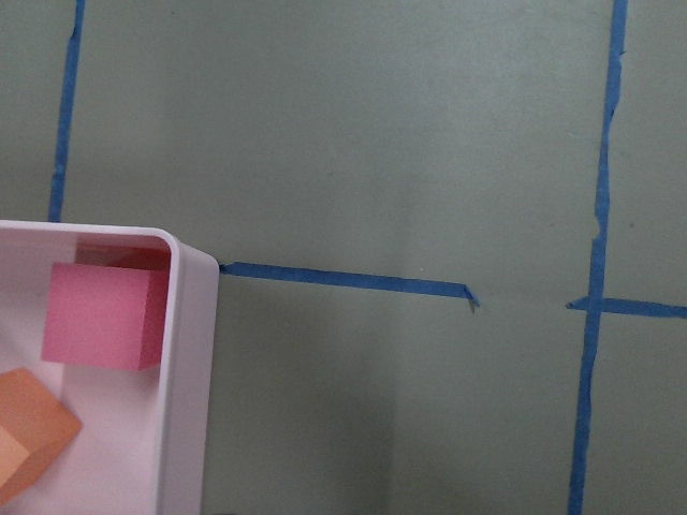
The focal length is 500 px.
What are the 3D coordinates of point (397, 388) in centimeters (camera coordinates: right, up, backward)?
(3.7, -9.4, -35.1)

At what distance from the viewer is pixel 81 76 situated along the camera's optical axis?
1.228ft

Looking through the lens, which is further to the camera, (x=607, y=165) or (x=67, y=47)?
(x=67, y=47)

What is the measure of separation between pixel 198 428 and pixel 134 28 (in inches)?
11.68

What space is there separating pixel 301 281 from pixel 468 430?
0.158 m

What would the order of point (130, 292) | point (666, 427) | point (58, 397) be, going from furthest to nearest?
point (58, 397) > point (666, 427) > point (130, 292)

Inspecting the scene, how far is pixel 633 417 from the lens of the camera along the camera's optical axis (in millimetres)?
341

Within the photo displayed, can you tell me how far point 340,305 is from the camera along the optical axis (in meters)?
0.356

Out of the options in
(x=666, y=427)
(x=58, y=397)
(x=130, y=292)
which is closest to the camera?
(x=130, y=292)

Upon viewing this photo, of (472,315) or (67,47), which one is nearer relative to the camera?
(472,315)

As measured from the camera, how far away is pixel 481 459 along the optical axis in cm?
34.5

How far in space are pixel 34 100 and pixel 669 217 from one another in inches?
18.55

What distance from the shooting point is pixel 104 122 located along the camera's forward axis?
371 mm

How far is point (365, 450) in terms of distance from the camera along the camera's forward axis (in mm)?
350

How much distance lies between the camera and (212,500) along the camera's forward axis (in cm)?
35.4

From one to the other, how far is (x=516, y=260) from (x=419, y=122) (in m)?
0.120

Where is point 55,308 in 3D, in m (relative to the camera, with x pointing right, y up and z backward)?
(-0.178, -0.032, -0.306)

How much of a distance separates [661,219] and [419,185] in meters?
0.170

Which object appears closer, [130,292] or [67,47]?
[130,292]

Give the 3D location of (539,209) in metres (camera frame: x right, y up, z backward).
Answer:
(0.137, 0.033, -0.351)

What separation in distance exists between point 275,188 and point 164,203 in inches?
3.26

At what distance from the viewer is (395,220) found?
35.6 centimetres

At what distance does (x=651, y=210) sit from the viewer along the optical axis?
0.346 m
